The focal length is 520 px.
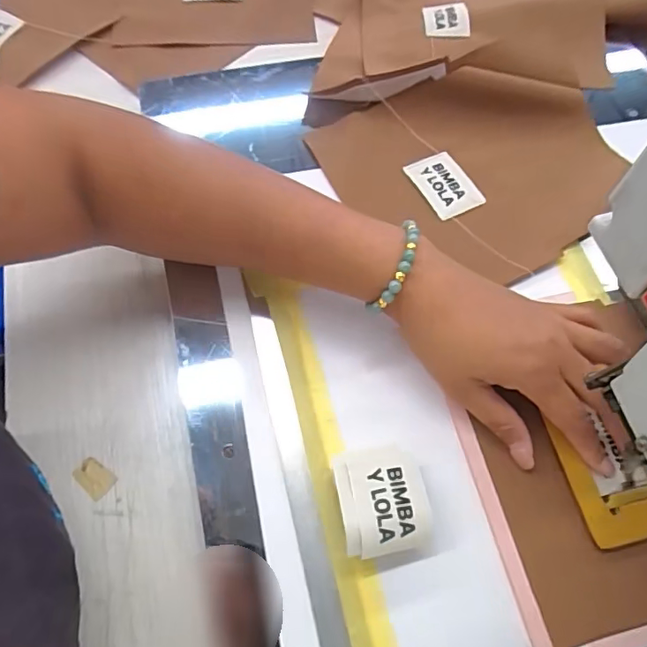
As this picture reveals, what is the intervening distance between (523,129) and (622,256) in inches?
9.33

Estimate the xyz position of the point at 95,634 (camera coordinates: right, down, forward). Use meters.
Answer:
(-0.127, 0.173, 0.292)

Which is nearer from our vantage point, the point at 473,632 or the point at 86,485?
the point at 473,632

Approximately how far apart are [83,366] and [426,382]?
0.232m

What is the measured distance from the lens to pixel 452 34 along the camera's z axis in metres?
0.493

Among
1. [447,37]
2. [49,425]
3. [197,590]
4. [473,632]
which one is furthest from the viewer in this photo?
[447,37]

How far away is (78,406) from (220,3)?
426 millimetres

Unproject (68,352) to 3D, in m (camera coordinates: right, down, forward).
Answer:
(-0.175, 0.020, 0.365)

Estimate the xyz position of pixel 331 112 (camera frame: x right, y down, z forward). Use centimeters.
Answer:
(0.7, -17.8, 44.6)

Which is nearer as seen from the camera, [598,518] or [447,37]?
[598,518]

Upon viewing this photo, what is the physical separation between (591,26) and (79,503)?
59.0cm

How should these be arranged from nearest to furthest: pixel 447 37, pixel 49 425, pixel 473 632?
pixel 473 632 → pixel 49 425 → pixel 447 37

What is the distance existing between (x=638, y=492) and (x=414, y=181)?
265 mm

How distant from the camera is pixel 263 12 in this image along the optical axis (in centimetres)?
54.0

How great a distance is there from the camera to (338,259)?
308 mm

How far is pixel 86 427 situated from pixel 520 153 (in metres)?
0.383

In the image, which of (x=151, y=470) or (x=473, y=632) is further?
(x=151, y=470)

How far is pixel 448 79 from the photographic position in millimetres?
426

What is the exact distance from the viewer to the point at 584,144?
0.415 meters

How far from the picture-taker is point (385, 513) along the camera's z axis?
0.279m

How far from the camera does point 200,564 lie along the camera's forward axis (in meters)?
0.313

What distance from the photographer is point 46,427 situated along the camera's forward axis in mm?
341

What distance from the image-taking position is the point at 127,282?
0.388 meters
